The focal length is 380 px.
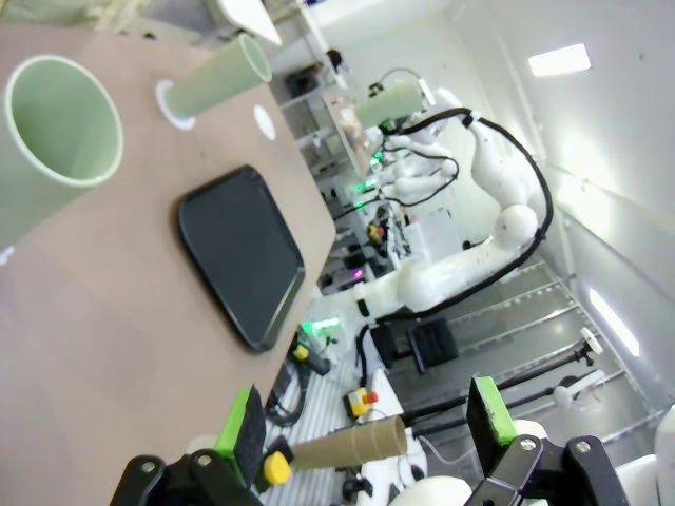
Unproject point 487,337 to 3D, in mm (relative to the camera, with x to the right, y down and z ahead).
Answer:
(1522, 801, 3643)

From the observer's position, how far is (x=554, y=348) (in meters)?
3.141

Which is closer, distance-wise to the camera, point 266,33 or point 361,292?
point 361,292

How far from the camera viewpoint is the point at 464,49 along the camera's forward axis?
4.216 meters

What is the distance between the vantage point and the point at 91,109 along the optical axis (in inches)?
7.79

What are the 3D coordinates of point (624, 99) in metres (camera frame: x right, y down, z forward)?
(1.690, -0.933, 1.670)

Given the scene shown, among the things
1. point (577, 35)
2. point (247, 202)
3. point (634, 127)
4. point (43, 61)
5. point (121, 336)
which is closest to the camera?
point (43, 61)

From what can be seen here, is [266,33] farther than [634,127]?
No

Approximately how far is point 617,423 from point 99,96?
124.00 inches

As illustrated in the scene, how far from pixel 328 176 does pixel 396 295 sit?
165.7cm

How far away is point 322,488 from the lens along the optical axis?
2.723 ft

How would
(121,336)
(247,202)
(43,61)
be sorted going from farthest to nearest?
(247,202)
(121,336)
(43,61)

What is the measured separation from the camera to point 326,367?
102.4 cm

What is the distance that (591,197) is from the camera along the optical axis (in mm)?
2564

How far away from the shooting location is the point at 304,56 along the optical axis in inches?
153.90

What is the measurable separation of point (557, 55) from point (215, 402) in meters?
2.955

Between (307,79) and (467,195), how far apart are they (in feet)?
8.044

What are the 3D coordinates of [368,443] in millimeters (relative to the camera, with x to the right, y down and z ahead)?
(64, 375, 722)

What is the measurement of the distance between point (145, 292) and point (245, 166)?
0.389 m

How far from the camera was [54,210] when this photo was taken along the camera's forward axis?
0.184 meters

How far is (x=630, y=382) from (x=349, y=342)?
8.412 ft

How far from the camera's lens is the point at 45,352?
0.248 metres

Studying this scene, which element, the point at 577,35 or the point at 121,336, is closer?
the point at 121,336
